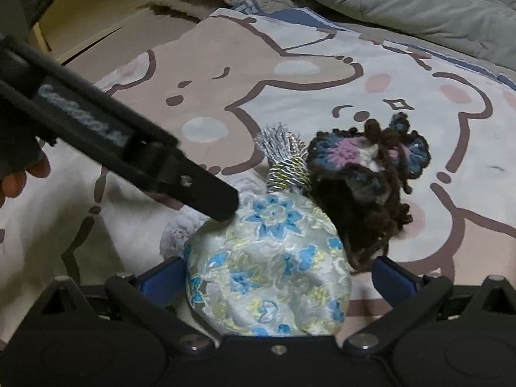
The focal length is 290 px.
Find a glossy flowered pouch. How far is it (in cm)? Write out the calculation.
Pixel: (271, 267)
Edge pixels: (186, 267), (347, 262)
Size in the image = √((347 - 186)² + (267 - 262)²) = 161 px
True size ≈ 7.6 cm
Distance = focal length · true size / size in the image = 290 · 7.6 / 161 = 13.7 cm
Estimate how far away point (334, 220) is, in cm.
17.7
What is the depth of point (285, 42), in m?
0.44
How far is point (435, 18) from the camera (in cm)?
45.8
